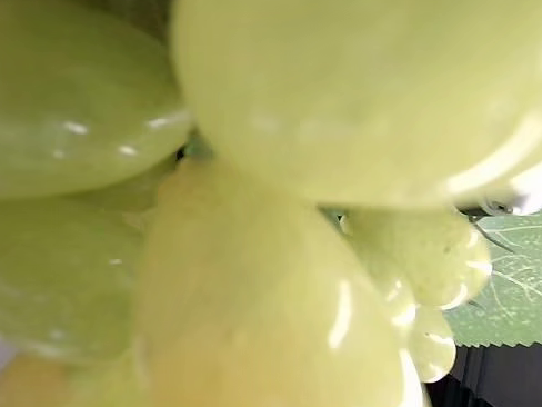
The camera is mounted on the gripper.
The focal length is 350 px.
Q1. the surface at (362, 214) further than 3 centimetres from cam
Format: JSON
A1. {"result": true}

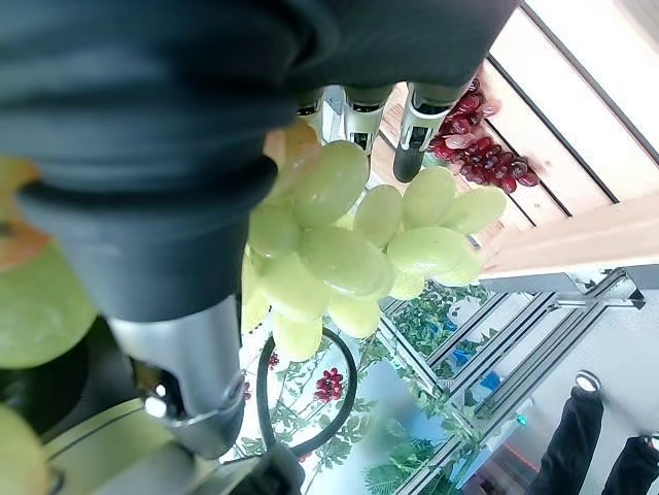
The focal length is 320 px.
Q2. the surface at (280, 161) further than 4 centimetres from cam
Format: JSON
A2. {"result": true}

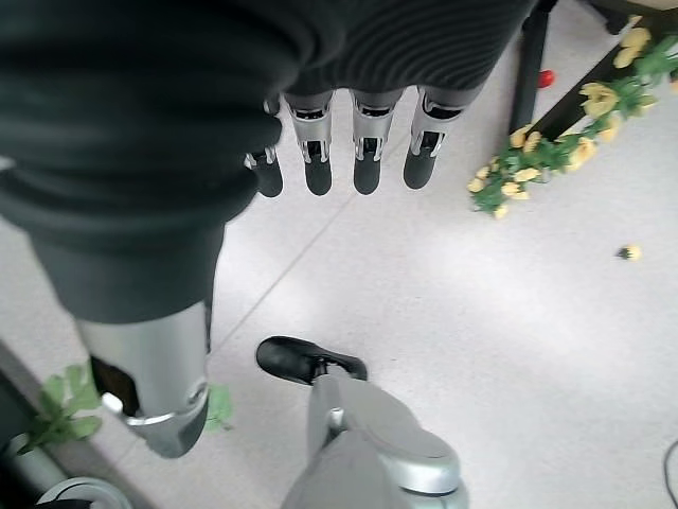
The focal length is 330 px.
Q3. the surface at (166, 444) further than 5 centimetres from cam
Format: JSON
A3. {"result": true}

